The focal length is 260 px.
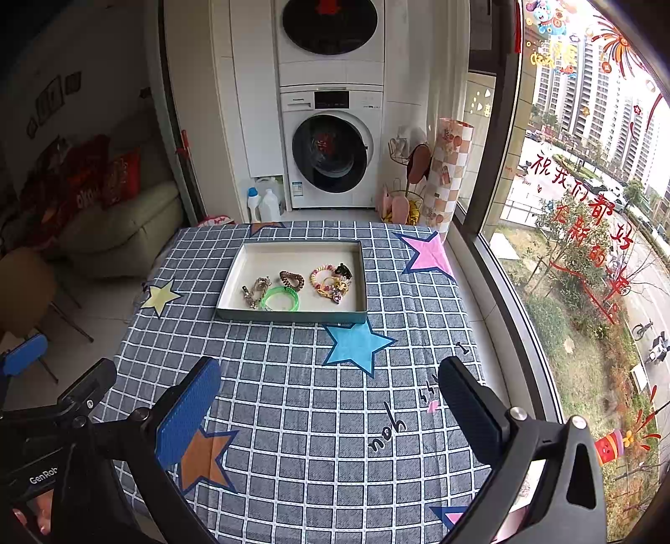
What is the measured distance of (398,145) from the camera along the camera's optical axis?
1314 mm

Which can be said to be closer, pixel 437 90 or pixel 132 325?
pixel 132 325

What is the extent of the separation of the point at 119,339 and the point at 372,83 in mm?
2015

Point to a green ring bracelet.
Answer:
[281, 298]

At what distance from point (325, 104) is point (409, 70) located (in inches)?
21.63

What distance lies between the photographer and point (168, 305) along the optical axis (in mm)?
522

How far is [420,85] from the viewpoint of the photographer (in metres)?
1.115

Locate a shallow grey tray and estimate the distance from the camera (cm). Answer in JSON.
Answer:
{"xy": [293, 316], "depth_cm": 47.5}

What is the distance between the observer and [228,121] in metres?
1.113

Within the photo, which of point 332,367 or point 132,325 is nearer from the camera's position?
point 332,367

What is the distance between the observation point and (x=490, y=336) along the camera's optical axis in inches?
42.25

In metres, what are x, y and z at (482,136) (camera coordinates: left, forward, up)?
(-0.878, 1.093, 0.850)

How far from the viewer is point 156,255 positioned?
1.272 metres

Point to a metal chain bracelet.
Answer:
(253, 290)

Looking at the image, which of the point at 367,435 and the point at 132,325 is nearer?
the point at 367,435

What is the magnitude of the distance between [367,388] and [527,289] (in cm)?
101.9

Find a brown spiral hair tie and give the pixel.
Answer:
[292,278]

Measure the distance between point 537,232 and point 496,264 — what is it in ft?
1.060

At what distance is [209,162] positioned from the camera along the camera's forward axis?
116.5 centimetres

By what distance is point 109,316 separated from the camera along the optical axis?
3.807ft

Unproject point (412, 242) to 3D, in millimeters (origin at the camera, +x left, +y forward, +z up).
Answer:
(-223, 649, 114)
